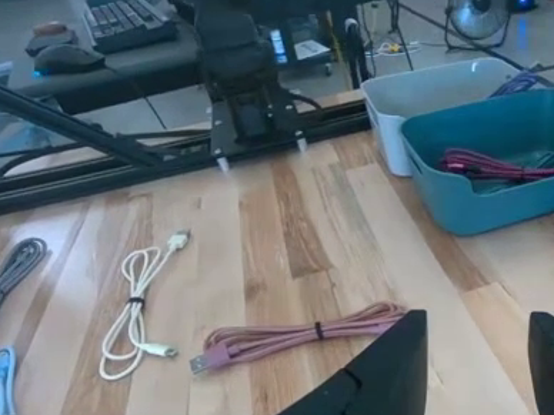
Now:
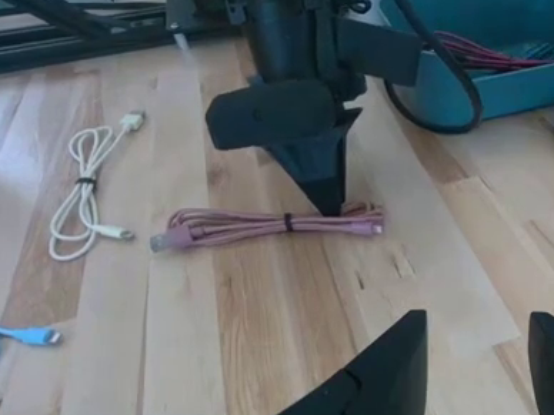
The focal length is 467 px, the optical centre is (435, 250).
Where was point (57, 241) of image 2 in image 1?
[107, 361]
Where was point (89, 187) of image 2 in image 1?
[138, 306]
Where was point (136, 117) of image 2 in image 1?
[182, 237]
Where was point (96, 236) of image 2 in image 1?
[142, 354]
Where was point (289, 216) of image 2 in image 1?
[319, 324]
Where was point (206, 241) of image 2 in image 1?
[242, 357]
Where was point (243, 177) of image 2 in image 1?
[278, 291]
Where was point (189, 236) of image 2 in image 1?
[226, 354]
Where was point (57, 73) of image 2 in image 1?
[115, 198]
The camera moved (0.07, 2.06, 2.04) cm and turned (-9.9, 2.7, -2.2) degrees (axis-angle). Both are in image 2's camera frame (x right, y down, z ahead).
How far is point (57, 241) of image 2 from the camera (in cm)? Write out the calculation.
Same point in image 1: (107, 361)
Lens distortion: small
Corrected for the turn = (107, 361) rotated by (9.9, -2.7, 2.2) degrees = (79, 268)
Shift in y = 268 - 241 = 27 px
Pixels from centre = 268 - 250 = 18 px
Depth = (focal length * move down - pixels from centre * move ahead) / shift = (467 * 2.06 - 18 * 2.04) / 27 = (962.02 - 36.72) / 27 = 925.3 / 27 = 34.3 cm
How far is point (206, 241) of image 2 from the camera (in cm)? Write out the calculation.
Same point in image 1: (242, 357)
Lens distortion: small
Corrected for the turn = (242, 357) rotated by (9.9, -2.7, 2.2) degrees = (218, 268)
Shift in y = 268 - 241 = 27 px
Pixels from centre = 268 - 250 = 18 px
Depth = (focal length * move down - pixels from centre * move ahead) / shift = (467 * 2.06 - 18 * 2.04) / 27 = (962.02 - 36.72) / 27 = 925.3 / 27 = 34.3 cm
